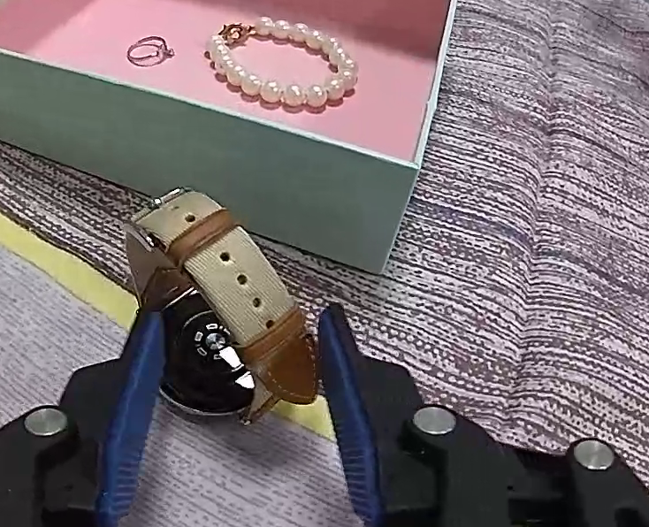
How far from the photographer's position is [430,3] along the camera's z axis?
0.773 ft

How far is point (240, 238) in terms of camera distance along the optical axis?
110 millimetres

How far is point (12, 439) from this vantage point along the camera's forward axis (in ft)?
0.22

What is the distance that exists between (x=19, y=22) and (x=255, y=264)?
19.6cm

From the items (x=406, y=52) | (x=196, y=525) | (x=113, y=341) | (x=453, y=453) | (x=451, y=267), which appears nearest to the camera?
(x=453, y=453)

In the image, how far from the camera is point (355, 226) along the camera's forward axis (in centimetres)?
16.0

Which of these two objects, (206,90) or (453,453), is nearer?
(453,453)

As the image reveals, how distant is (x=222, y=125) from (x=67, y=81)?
54 millimetres

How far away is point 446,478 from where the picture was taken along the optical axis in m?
0.07

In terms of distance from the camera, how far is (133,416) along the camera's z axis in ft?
0.28

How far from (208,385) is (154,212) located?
0.171 feet

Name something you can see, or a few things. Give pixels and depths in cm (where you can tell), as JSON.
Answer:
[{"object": "mint box", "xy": [156, 151], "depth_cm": 16.1}, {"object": "small ring", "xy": [149, 51]}, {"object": "purple woven cover", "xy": [642, 151], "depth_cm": 23.3}, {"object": "watch", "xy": [223, 306], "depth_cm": 10.6}, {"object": "pearl bracelet", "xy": [285, 67]}]

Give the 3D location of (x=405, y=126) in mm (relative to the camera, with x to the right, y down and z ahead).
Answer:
(35, -57, 222)

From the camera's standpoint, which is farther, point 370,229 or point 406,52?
point 406,52

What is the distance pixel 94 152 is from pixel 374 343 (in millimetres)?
112

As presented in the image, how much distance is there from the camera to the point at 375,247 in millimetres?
164

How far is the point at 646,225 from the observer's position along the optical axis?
0.21 m

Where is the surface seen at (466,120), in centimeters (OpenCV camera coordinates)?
(6.4, -6.1, 23.0)
